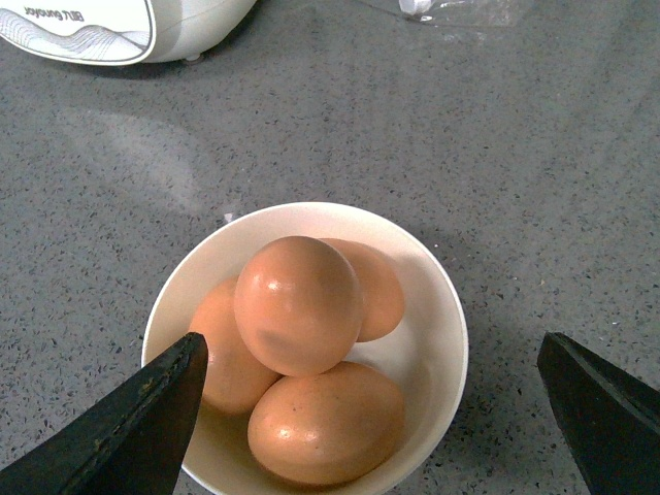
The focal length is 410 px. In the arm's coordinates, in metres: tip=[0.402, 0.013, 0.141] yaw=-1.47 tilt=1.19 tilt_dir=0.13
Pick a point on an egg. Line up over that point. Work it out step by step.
Egg: pixel (299, 296)
Spot straight below the gripper: (362, 405)
Error right in the image ≈ -0.017 m
Error up in the image ≈ 0.019 m
Image right, in the arm's axes = (cos(yaw), sin(yaw)) = (cos(-1.47), sin(-1.47)) = (0.101, -0.995)
Image up, in the arm's axes = (-sin(yaw), cos(yaw)) = (0.995, 0.101)
Move = error right * image right + error up * image up = -0.017 * (0.101, -0.995) + 0.019 * (0.995, 0.101) = (0.017, 0.019) m
Target = tip + move = (0.402, 0.013) + (0.017, 0.019) = (0.419, 0.032) m
Length of the move = sqrt(0.017^2 + 0.019^2) = 0.025 m
Already lined up (within 0.02 m)? 0.025 >= 0.02, so no
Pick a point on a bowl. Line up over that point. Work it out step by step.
Bowl: pixel (423, 355)
Spot straight below the gripper: (362, 405)
Error right in the image ≈ 0.026 m
Error up in the image ≈ 0.026 m
Image right, in the arm's axes = (cos(yaw), sin(yaw)) = (cos(-1.47), sin(-1.47)) = (0.101, -0.995)
Image up, in the arm's axes = (-sin(yaw), cos(yaw)) = (0.995, 0.101)
Move = error right * image right + error up * image up = 0.026 * (0.101, -0.995) + 0.026 * (0.995, 0.101) = (0.028, -0.023) m
Target = tip + move = (0.402, 0.013) + (0.028, -0.023) = (0.430, -0.010) m
Length of the move = sqrt(0.028^2 + (-0.023)^2) = 0.036 m
Already lined up (within 0.02 m)? 0.036 >= 0.02, so no
